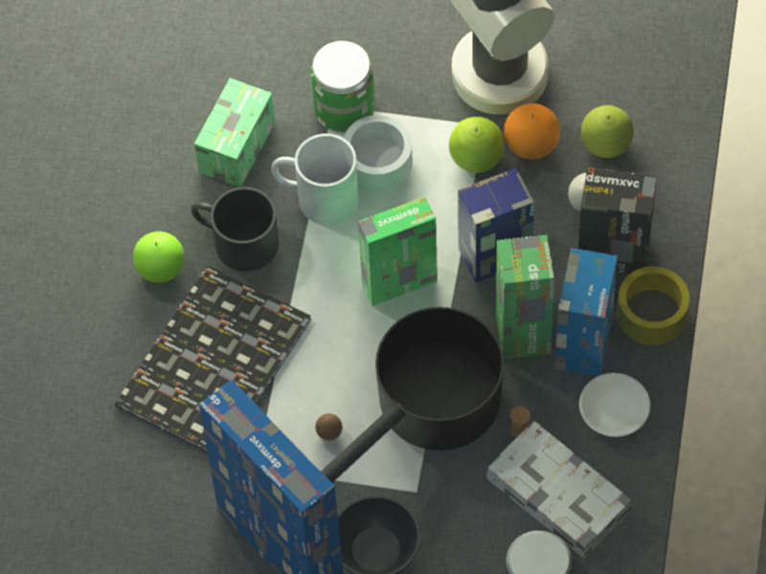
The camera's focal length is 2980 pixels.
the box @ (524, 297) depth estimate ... 3.89 meters
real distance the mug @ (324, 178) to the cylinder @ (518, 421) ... 0.48 meters
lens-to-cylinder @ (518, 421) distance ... 3.94 meters
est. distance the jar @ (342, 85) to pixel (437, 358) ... 0.41 meters
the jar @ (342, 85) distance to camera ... 4.12 meters
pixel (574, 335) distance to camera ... 3.93 meters
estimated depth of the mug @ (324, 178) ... 4.18 meters
